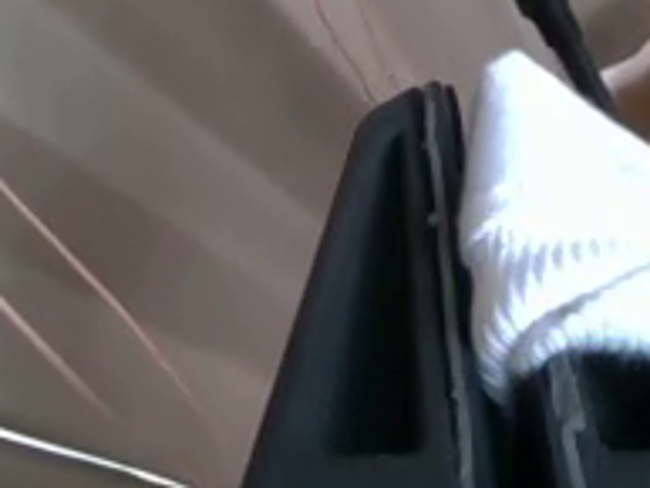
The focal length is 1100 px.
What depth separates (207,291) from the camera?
3.042 ft

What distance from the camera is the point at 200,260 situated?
35.74 inches

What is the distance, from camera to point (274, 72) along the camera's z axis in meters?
0.88

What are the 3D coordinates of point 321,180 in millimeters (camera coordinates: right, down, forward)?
(-2, -60, 990)

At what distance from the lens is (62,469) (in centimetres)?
87.5

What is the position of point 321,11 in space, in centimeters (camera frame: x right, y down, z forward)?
(-0.2, -19.4, 89.6)

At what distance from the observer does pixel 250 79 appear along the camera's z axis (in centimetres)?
86.7

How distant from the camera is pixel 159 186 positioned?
83.7 centimetres

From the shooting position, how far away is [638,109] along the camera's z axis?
1.48 metres

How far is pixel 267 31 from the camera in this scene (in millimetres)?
858

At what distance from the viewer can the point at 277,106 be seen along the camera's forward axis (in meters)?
0.90
